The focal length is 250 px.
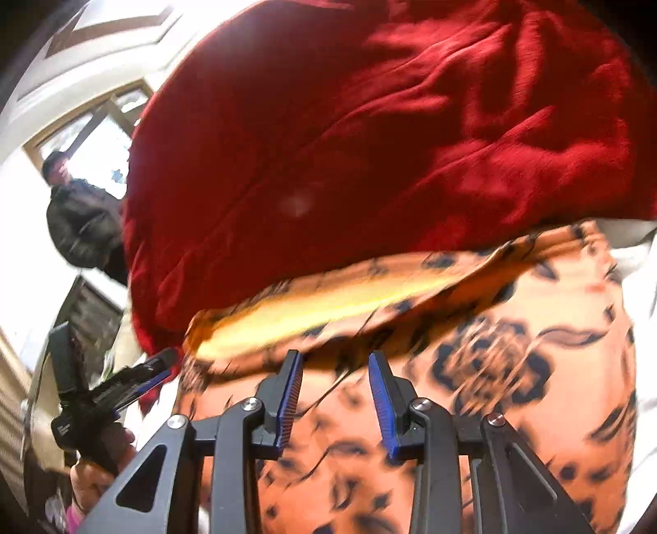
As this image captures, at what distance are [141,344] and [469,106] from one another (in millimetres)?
714

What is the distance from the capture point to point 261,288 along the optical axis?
302 mm

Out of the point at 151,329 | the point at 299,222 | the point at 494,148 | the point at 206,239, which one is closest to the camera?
the point at 494,148

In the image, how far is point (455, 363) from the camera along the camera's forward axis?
16.6cm

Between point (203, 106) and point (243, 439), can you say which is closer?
point (243, 439)

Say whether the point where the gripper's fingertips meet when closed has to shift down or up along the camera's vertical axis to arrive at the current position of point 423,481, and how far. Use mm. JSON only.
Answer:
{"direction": "down", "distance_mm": 18}

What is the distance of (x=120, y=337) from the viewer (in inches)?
22.89

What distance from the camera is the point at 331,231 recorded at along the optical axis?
9.73 inches

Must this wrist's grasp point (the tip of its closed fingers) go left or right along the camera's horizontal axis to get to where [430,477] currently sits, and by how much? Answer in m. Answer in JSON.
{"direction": "right", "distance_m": 0.026}

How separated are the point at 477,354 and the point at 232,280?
0.289 m

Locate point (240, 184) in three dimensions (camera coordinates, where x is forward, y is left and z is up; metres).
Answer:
(0.278, 0.114, 0.130)

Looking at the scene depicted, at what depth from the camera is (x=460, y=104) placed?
16.4cm

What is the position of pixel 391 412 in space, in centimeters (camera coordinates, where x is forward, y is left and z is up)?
(8.2, -2.1, -4.4)

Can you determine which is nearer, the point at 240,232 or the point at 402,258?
the point at 402,258

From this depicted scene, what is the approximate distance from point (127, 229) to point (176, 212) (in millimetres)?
227

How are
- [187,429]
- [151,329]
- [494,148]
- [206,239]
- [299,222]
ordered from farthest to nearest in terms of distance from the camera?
1. [151,329]
2. [206,239]
3. [299,222]
4. [494,148]
5. [187,429]

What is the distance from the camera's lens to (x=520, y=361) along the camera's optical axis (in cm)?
13.0

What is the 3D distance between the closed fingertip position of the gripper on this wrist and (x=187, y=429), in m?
0.083

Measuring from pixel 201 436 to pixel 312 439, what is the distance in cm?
13.2

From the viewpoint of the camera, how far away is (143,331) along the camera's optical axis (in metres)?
0.440

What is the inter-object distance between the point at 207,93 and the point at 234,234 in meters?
0.234

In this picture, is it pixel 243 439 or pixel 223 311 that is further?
pixel 223 311

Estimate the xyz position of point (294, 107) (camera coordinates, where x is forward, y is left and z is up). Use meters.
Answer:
(0.242, 0.046, 0.218)

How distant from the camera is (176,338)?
0.409 metres

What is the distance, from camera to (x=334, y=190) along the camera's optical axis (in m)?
0.236

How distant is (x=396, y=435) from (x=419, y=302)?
143 mm

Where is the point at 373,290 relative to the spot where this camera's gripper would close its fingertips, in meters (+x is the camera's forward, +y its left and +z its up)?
(0.109, -0.037, 0.036)
